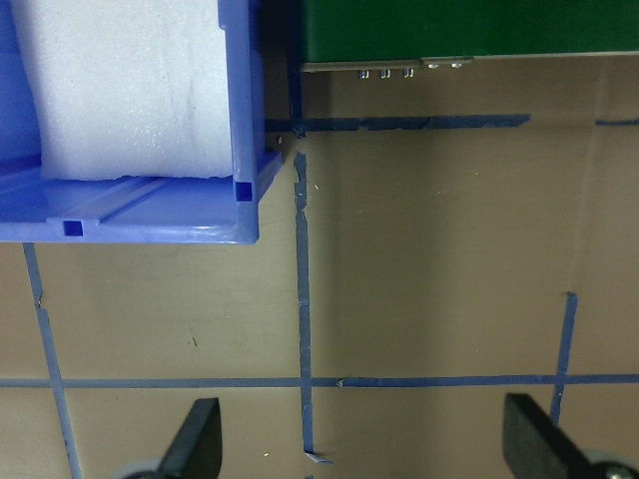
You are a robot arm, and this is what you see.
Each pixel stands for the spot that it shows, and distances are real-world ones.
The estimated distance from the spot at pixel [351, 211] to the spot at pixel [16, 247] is 11.6 inches.
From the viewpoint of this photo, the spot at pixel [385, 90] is 14.0 inches away.
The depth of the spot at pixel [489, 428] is 17.9 inches.
